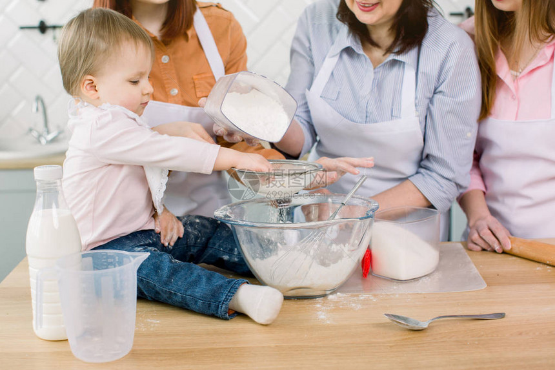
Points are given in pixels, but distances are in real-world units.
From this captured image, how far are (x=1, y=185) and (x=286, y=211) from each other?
1.58 m

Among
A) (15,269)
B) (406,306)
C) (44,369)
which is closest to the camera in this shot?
(44,369)

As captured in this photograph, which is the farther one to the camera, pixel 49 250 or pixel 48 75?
pixel 48 75

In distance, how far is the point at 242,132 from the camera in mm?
1091

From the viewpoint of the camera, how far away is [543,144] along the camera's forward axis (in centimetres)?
137

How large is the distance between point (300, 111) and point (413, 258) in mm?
650

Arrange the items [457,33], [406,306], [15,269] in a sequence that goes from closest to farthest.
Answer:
[406,306] < [15,269] < [457,33]

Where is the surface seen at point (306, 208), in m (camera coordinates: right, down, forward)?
(0.06, 0.05, 1.12)

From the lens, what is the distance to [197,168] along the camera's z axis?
1039 millimetres

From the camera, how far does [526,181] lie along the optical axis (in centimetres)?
141

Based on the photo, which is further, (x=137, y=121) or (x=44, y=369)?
(x=137, y=121)

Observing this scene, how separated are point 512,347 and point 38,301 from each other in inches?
28.1

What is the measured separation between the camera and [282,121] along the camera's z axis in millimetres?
1162

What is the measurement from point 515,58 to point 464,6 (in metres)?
1.51

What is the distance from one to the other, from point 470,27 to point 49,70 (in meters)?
2.08

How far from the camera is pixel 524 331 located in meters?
0.84

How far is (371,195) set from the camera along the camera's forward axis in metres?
1.49

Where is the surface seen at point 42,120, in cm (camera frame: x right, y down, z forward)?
(-121, -33, 269)

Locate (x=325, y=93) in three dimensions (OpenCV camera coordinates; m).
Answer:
(0.14, -0.26, 1.50)

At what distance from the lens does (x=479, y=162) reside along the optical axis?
1543 mm

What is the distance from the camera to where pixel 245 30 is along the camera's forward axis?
2.70m

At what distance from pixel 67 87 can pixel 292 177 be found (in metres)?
0.51

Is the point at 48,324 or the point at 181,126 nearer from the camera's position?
the point at 48,324
